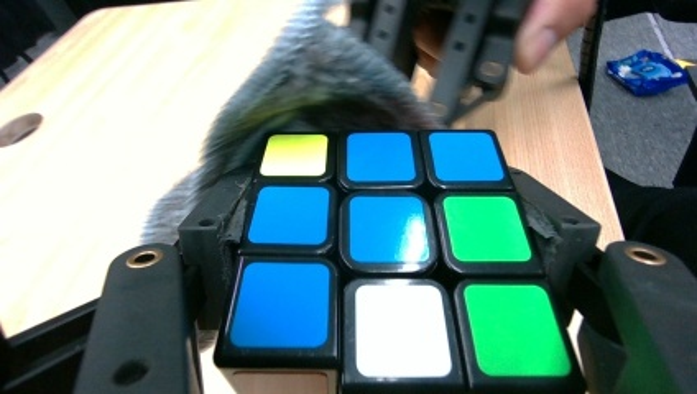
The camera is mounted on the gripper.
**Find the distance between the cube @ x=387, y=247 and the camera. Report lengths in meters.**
0.075 m

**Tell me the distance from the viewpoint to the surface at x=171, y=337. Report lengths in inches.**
2.0 in

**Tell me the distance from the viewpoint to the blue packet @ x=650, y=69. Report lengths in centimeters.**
113.5 cm

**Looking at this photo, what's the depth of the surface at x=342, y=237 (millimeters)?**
77 mm

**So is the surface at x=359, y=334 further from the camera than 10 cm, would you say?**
no

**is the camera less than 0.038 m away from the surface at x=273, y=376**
no

